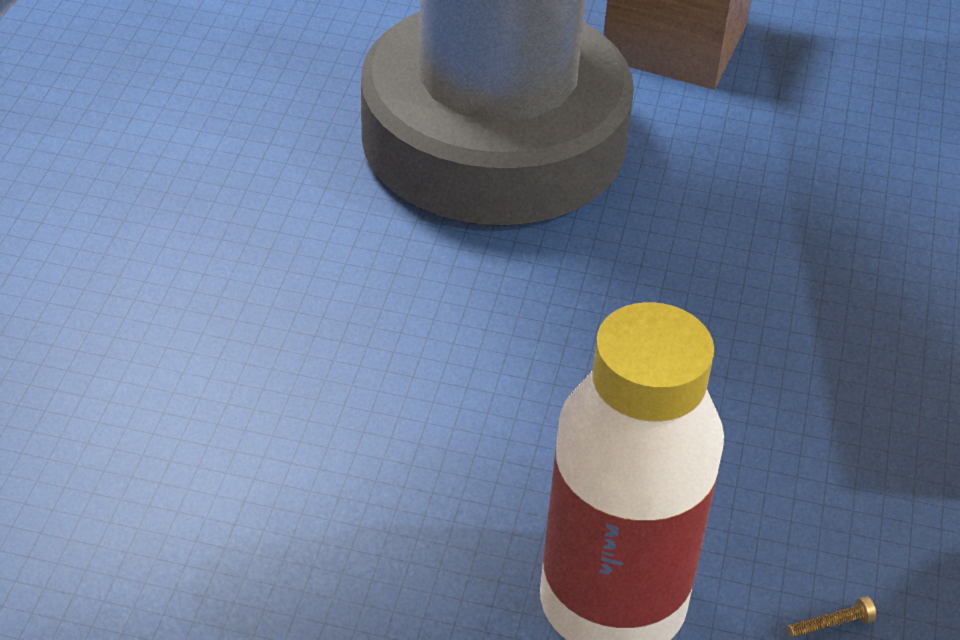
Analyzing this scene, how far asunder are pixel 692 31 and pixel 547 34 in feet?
0.336

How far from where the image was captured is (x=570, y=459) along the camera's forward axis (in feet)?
1.502

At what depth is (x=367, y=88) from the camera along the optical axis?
633 mm

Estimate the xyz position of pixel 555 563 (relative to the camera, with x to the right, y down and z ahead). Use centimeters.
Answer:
(2.1, 6.9, 49.2)

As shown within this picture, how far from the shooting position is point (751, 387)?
58.1cm

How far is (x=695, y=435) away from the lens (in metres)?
0.449

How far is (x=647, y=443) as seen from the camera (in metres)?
0.444

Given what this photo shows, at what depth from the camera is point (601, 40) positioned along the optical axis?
0.656 m

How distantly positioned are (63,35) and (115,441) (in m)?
0.220

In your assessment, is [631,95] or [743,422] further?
[631,95]

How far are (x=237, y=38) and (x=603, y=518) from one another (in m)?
0.324

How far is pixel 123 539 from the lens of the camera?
52.6cm

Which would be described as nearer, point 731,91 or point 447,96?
point 447,96

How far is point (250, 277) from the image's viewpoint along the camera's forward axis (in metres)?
0.608

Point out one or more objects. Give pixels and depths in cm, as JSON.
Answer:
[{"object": "bolt", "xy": [855, 612], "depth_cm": 51.2}]

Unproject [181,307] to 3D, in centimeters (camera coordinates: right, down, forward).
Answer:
(-10.3, -0.4, 59.7)

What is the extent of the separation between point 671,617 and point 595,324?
13.2 centimetres

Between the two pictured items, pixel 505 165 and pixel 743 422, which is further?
pixel 505 165
